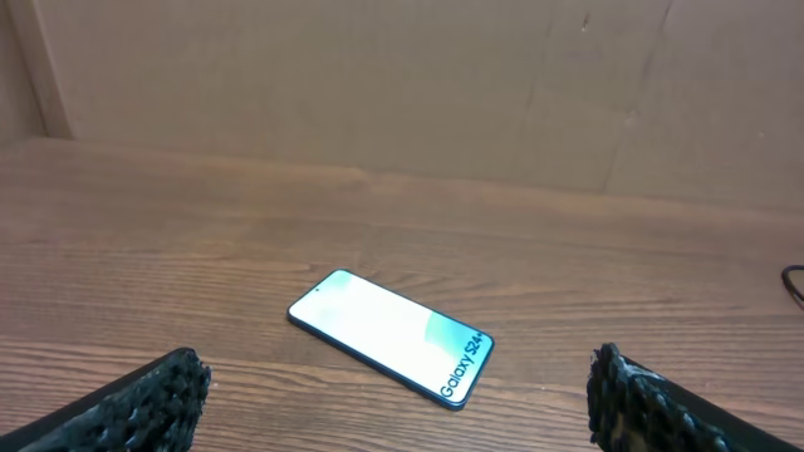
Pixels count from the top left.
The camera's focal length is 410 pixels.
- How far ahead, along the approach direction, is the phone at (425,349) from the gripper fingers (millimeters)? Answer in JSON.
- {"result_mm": 164}
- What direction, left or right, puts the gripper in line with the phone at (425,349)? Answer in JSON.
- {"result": "right"}
